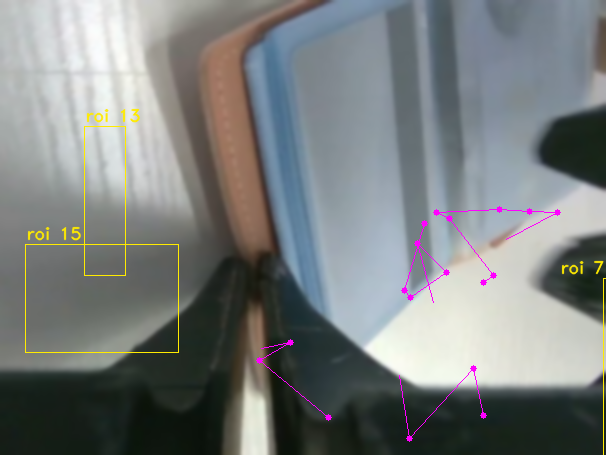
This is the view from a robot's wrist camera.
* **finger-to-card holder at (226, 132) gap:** 4cm.
